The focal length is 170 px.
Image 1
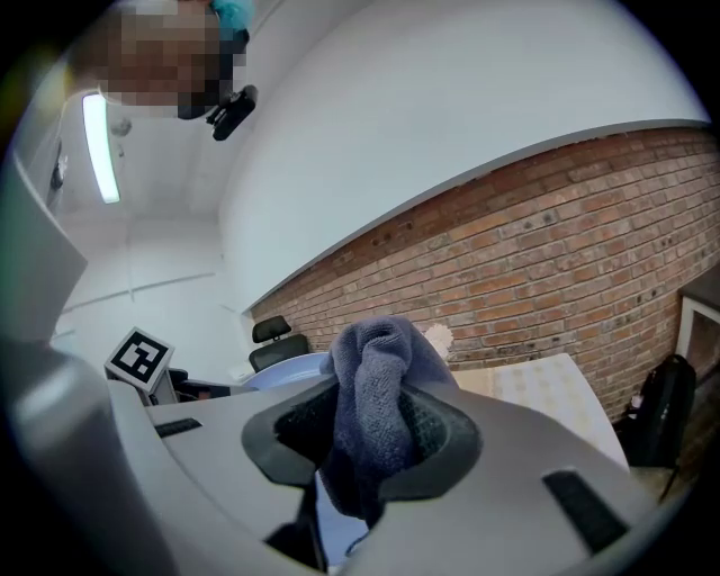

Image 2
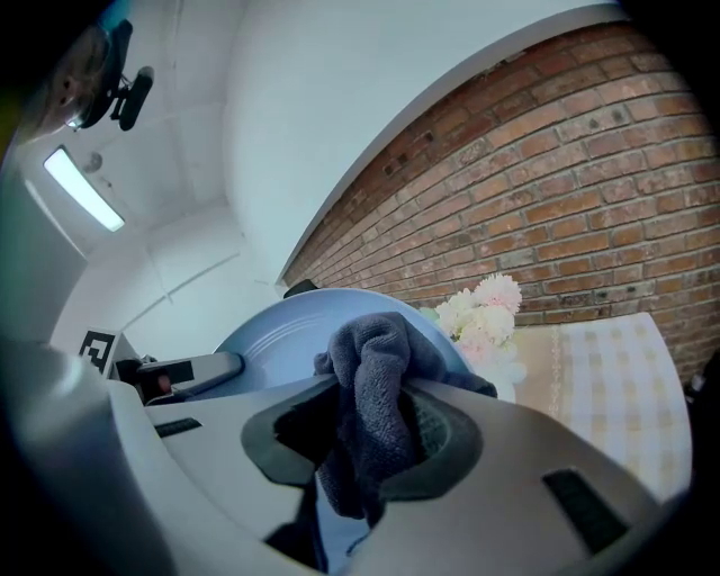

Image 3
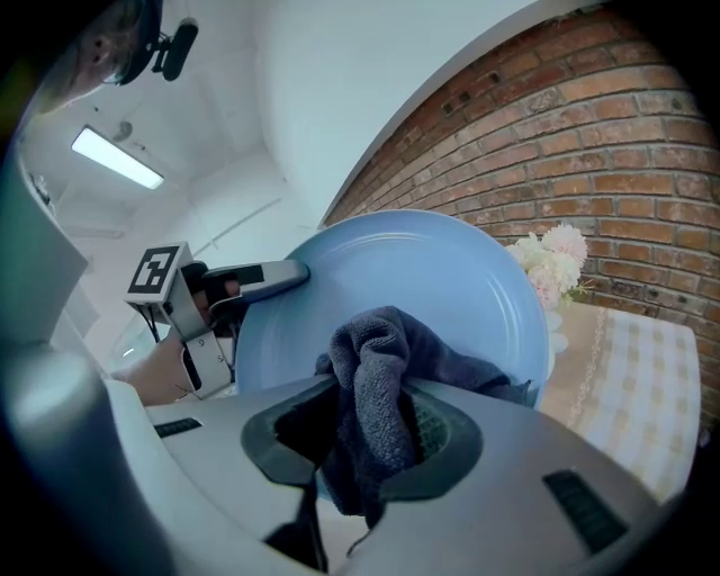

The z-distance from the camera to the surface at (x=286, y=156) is 1.7 m.
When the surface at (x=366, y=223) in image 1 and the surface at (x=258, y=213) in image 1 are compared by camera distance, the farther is the surface at (x=258, y=213) in image 1.
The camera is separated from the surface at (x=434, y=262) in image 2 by 0.7 m.
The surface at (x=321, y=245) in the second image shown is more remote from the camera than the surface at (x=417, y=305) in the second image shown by 0.4 m.
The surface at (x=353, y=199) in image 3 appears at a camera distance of 1.4 m.
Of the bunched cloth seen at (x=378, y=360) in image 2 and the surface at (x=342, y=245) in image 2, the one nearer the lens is the bunched cloth seen at (x=378, y=360) in image 2.
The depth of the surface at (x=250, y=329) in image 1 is 2.4 m.
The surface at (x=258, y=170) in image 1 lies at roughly 1.3 m from the camera.
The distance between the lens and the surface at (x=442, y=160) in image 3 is 0.5 m.
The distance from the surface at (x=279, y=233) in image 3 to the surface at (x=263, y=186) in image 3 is 0.9 m.
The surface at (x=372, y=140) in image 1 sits 0.6 m from the camera.
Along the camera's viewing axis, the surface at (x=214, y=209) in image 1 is 2.3 m out.
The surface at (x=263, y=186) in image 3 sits 2.3 m from the camera.
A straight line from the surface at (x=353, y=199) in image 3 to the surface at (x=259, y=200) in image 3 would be 2.0 m long.
